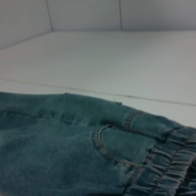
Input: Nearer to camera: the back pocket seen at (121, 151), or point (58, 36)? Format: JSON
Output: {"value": "back pocket seen at (121, 151)"}
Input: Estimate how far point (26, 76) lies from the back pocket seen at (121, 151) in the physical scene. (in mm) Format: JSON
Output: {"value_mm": 454}
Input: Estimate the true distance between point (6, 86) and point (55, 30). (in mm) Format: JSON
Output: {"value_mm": 705}
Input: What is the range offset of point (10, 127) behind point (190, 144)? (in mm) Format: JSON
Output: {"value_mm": 114}
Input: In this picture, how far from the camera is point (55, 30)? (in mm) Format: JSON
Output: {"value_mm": 1264}
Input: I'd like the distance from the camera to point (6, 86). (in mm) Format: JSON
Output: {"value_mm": 635}
